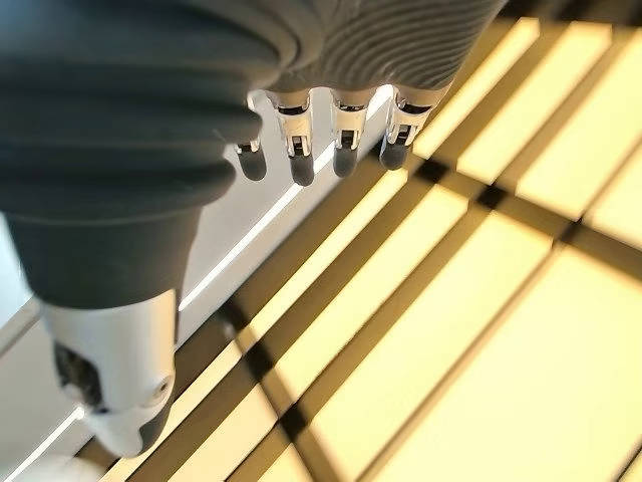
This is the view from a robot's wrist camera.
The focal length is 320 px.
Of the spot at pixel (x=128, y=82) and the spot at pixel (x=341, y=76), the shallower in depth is the spot at pixel (x=128, y=82).
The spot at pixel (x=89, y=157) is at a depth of 2.1 in.
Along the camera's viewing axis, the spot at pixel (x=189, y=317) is 33.9 in out.
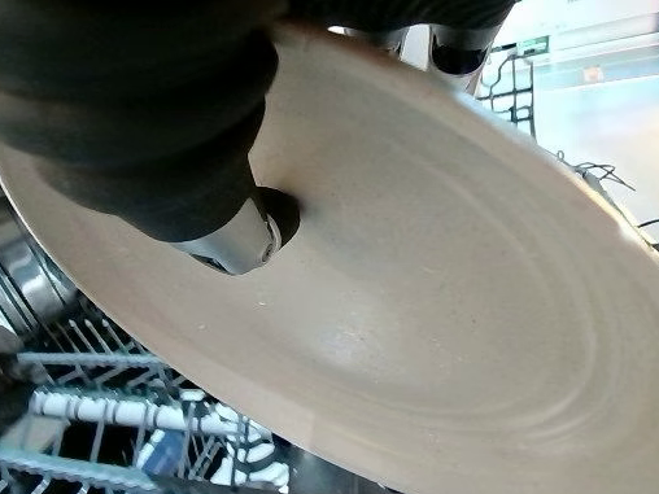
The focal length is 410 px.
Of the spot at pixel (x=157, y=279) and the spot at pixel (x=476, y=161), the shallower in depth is the spot at pixel (x=476, y=161).
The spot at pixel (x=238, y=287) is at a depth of 7.1 in.
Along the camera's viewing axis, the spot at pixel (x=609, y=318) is 3.5 in out.
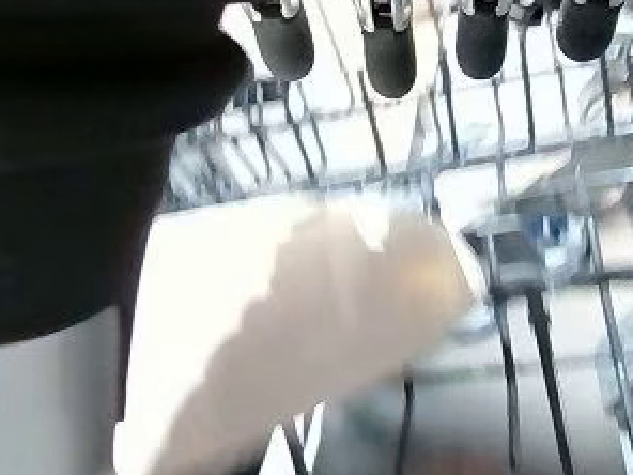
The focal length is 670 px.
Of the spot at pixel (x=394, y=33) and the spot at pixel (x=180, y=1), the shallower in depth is the spot at pixel (x=180, y=1).
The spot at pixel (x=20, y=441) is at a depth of 3.1 in.
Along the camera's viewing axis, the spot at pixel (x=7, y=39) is 2.2 in out.
